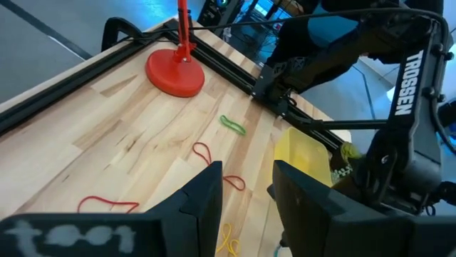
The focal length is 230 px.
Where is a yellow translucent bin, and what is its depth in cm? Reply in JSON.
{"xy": [298, 149], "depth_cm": 64.8}
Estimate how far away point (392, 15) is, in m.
0.345
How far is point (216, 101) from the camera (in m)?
0.616
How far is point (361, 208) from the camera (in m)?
0.063
